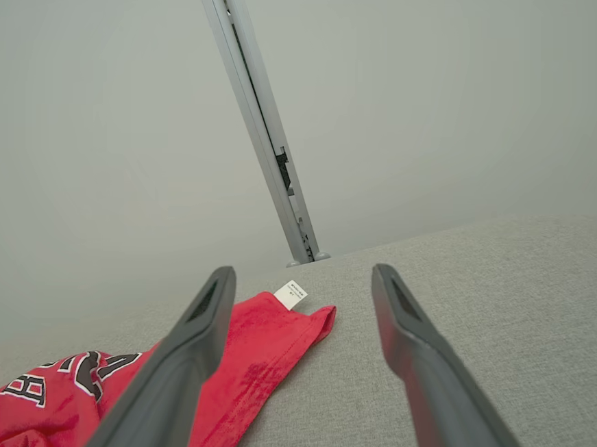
Estimate how far the point at (x=455, y=170) lies from the garment seen at (x=88, y=397) in the physical scene.
A. 15.2 centimeters
B. 72.4 centimeters
C. 6.9 centimeters
D. 33.1 centimeters
Answer:
B
Along the viewing direction, how far away is the garment seen at (x=88, y=397)?
A. 145.4 centimeters
B. 45.8 centimeters
C. 81.6 centimeters
D. 25.7 centimeters
Answer:
D
Any idea how far the point at (x=223, y=37) is from the point at (x=425, y=220)?
A. 102.2 centimeters
B. 187.7 centimeters
C. 55.7 centimeters
Answer:
C
From where this photo was taken, how far away is the point at (x=455, y=170)?
A. 71.8 centimeters
B. 157.5 centimeters
C. 32.7 centimeters
Answer:
A
